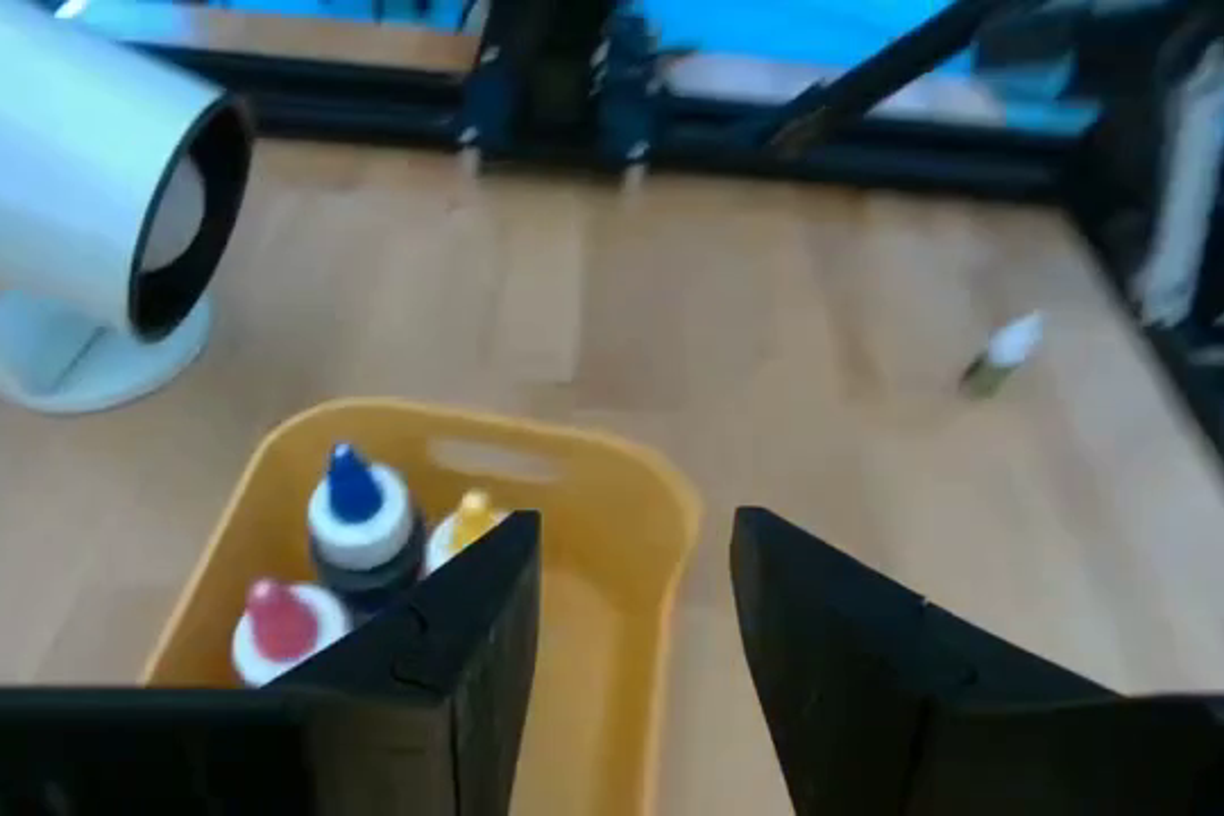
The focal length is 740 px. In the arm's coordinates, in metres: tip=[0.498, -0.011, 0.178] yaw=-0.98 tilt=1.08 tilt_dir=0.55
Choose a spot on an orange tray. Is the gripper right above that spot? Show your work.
Orange tray: at (595, 490)
Spot straight below the gripper: below the picture
Error right in the picture ~ 0.004 m
Error up in the picture ~ 0.096 m
Picture right, in the arm's axes = (cos(yaw), sin(yaw)) = (cos(-0.98), sin(-0.98)) = (0.557, -0.830)
Picture up, in the arm's axes = (-sin(yaw), cos(yaw)) = (0.830, 0.557)
Move = error right * picture right + error up * picture up = 0.004 * (0.557, -0.830) + 0.096 * (0.830, 0.557) = (0.082, 0.050) m
New position = tip + move = (0.498, -0.011) + (0.082, 0.050) = (0.580, 0.039) m
Length of the move = sqrt(0.082**2 + 0.050**2) = 0.096 m
Lined up (within 0.02 m)? 0.096 >= 0.02, so no
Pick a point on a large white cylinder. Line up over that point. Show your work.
Large white cylinder: at (51, 205)
Spot straight below the gripper: below the picture
Error right in the picture ~ -0.188 m
Error up in the picture ~ 0.158 m
Picture right, in the arm's axes = (cos(yaw), sin(yaw)) = (cos(-0.98), sin(-0.98)) = (0.557, -0.830)
Picture up, in the arm's axes = (-sin(yaw), cos(yaw)) = (0.830, 0.557)
Move = error right * picture right + error up * picture up = -0.188 * (0.557, -0.830) + 0.158 * (0.830, 0.557) = (0.026, 0.244) m
New position = tip + move = (0.498, -0.011) + (0.026, 0.244) = (0.524, 0.233) m
Length of the move = sqrt(0.026**2 + 0.244**2) = 0.245 m
Lined up before the move (within 0.02 m)? 0.245 >= 0.02, so no
